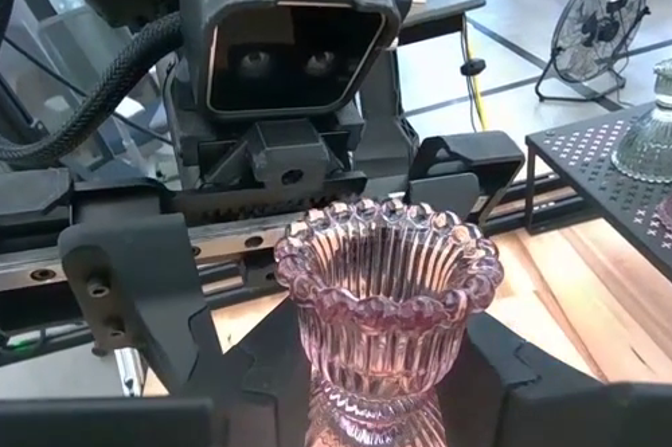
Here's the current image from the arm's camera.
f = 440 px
The image puts the scalloped cup at <389, 269> at a depth of 9 centimetres.
To fit around the scalloped cup at <389, 269>, the fingers should spread 4 centimetres.
